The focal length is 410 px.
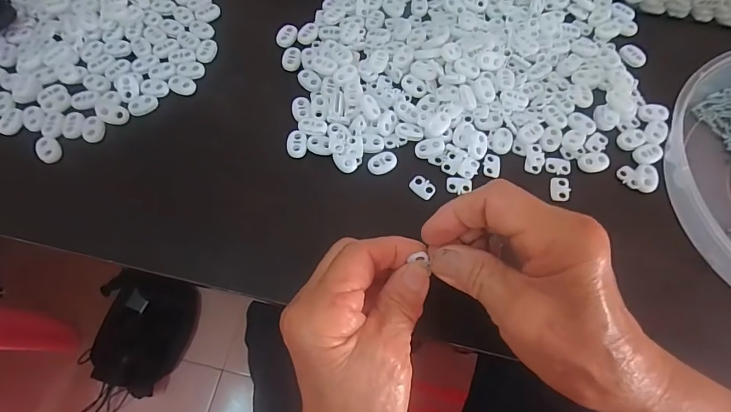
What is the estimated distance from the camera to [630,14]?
0.369 metres

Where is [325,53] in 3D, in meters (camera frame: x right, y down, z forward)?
(-0.033, -0.129, 0.343)

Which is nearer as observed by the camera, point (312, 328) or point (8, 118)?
point (312, 328)

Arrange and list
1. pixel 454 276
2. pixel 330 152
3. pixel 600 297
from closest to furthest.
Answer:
pixel 600 297
pixel 454 276
pixel 330 152

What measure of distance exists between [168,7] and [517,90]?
1.034ft

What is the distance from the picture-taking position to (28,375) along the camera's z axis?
2.945 feet

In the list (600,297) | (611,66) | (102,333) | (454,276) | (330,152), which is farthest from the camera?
(102,333)

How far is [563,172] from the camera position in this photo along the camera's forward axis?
311 mm

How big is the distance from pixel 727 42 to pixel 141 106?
0.522 metres

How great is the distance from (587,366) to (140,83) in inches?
14.17

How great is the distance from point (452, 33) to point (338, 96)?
0.119 m

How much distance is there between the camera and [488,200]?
0.192 m

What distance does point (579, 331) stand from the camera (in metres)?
0.169

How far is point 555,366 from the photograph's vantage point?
0.176 m

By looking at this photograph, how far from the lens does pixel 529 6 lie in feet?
1.215

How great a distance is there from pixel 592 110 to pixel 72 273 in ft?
3.445

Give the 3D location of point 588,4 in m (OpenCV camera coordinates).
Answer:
(0.203, -0.184, 0.372)

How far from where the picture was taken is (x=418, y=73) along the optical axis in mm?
334

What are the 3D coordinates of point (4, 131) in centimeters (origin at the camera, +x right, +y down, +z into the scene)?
(-28.0, -5.8, 31.5)

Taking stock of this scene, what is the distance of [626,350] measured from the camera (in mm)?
172

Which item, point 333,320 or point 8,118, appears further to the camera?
point 8,118

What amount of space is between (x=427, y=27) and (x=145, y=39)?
24.5cm

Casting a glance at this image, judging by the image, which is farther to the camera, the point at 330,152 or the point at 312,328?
the point at 330,152
